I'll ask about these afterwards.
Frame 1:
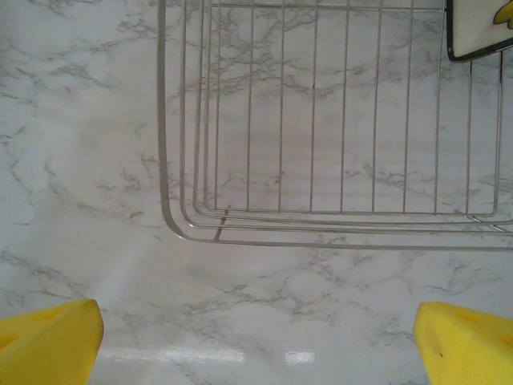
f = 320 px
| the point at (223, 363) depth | 33 centimetres |
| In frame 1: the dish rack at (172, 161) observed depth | 33 centimetres |
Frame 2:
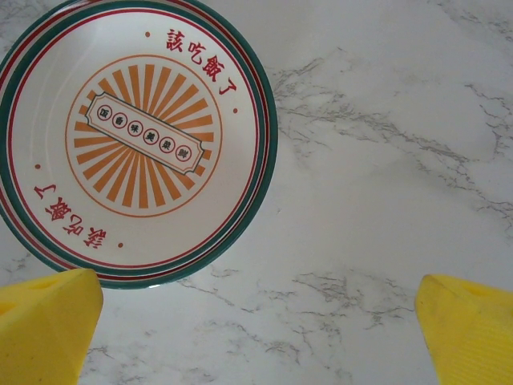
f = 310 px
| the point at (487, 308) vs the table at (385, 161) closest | The point at (487, 308) |
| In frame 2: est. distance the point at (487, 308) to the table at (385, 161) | 17 centimetres |
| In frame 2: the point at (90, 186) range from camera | 22 centimetres |
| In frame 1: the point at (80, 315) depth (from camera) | 8 centimetres |
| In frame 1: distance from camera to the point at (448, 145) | 32 centimetres |
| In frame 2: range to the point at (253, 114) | 20 centimetres |
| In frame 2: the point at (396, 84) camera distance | 22 centimetres |
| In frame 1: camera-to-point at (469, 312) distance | 8 centimetres |
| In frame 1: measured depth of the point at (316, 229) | 33 centimetres |
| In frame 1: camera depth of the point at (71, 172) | 33 centimetres |
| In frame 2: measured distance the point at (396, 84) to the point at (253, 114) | 11 centimetres |
